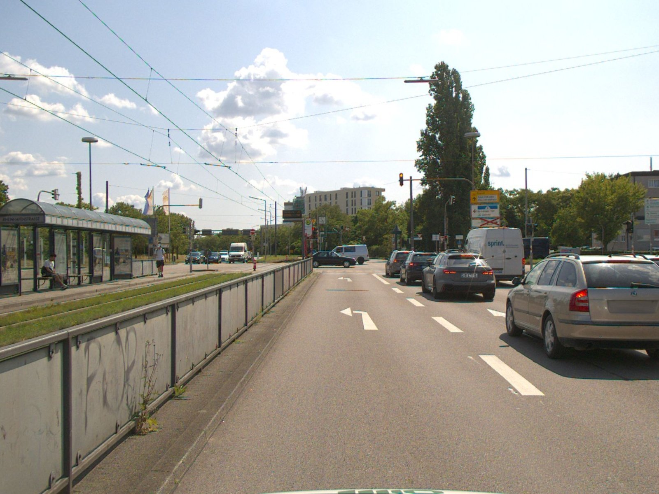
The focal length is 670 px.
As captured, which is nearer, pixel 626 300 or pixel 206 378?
pixel 206 378

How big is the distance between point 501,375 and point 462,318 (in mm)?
6555

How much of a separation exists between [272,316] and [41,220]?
11.8 meters

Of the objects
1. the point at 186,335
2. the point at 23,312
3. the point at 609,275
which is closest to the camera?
the point at 186,335

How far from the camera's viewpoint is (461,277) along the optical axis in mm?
20653

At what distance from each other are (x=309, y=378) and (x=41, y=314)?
11270 mm

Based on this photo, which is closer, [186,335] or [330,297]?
[186,335]

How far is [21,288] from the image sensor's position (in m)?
23.6

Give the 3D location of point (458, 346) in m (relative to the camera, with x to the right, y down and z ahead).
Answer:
(2.04, 1.51, 10.45)

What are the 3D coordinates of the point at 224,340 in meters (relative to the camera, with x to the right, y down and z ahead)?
(-1.45, 1.23, 9.28)

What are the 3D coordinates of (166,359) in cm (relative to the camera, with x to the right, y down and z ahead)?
(-150, 98, 619)

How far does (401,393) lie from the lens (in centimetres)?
710

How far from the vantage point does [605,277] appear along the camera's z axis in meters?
9.39

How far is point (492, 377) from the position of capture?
7.96 metres

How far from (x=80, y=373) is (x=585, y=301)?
6.73 metres

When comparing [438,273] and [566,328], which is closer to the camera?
[566,328]

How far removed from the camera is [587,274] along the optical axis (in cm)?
883

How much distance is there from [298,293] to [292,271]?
8.68 feet

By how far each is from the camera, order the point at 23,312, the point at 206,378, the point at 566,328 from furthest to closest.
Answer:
the point at 23,312 → the point at 566,328 → the point at 206,378

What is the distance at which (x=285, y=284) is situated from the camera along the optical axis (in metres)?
20.5

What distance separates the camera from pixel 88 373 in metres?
4.24

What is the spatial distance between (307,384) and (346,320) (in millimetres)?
6737

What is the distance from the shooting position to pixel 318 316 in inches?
588
